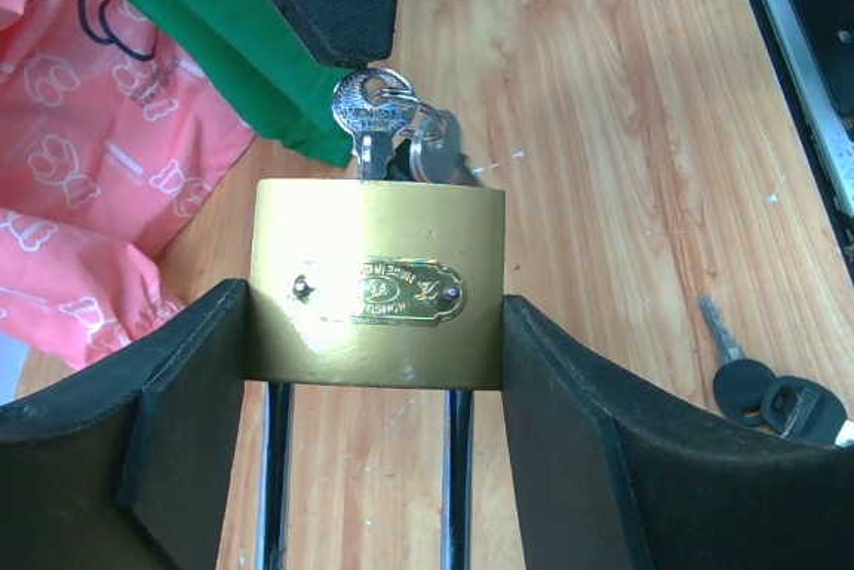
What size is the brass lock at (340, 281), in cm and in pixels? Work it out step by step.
Real size ~ 5.5 cm
Endpoints: (249, 278), (501, 288)
Apparent size = sqrt((501 - 249)**2 + (288 - 278)**2) = 252 px
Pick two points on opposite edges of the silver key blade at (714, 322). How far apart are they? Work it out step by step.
Real size ~ 3.3 cm
Endpoints: (702, 296), (733, 359)
Apparent size = sqrt((733 - 702)**2 + (359 - 296)**2) = 70 px
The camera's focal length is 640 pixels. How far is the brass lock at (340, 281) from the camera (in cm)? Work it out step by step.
Depth = focal length * real size / apparent size = 640 * 5.5 / 252 = 14.0 cm
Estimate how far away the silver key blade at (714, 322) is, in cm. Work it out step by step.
Depth = focal length * real size / apparent size = 640 * 3.3 / 70 = 30.2 cm
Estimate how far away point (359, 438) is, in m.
0.389
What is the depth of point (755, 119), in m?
0.333
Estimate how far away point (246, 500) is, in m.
0.418
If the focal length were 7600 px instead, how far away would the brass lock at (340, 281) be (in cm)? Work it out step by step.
Depth = focal length * real size / apparent size = 7600 * 5.5 / 252 = 165.9 cm
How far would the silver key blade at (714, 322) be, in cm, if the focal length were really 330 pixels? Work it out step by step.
Depth = focal length * real size / apparent size = 330 * 3.3 / 70 = 15.6 cm
